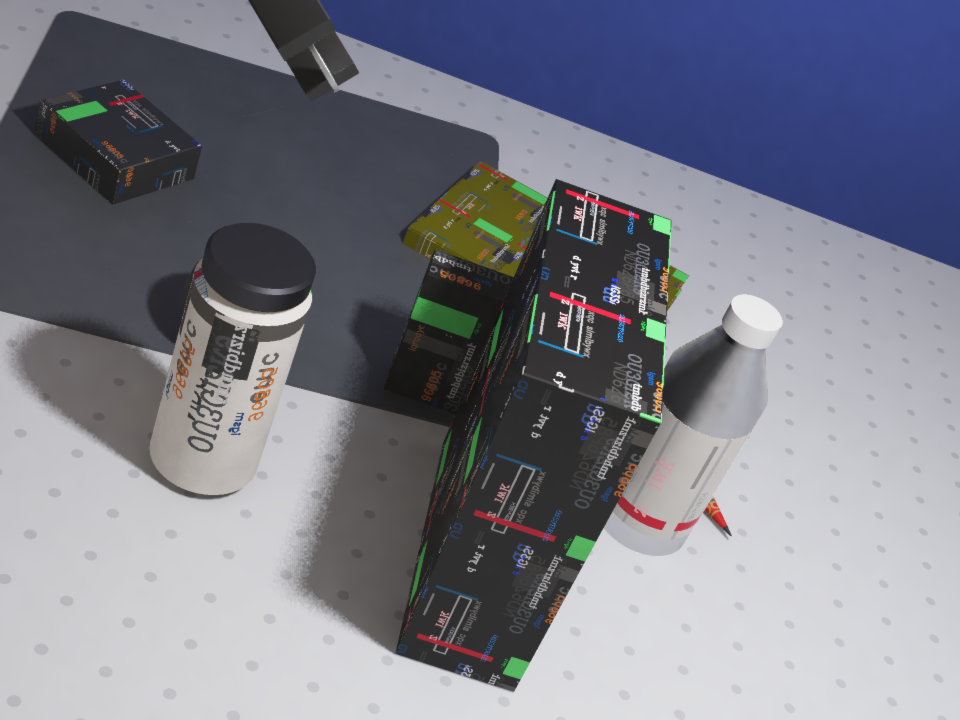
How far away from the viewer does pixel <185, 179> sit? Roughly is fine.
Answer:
1026 millimeters
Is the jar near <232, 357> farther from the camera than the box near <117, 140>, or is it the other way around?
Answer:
the box
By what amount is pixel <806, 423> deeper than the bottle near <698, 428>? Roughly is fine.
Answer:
215 millimeters
